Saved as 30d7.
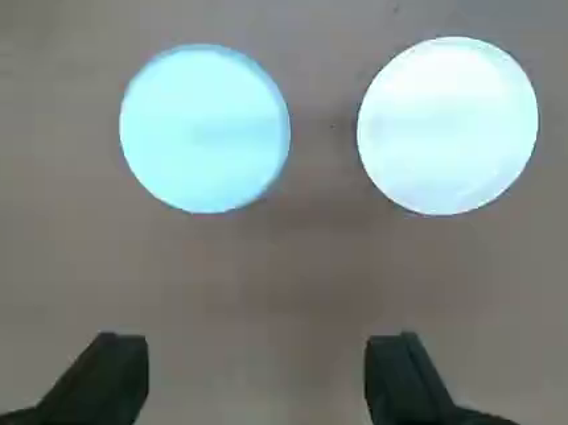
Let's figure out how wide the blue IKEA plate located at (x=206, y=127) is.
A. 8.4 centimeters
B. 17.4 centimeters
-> B
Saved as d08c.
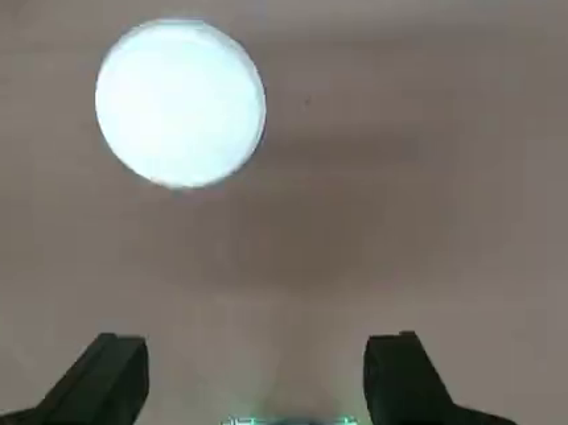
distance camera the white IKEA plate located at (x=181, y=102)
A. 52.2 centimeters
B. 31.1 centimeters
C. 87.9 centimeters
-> A
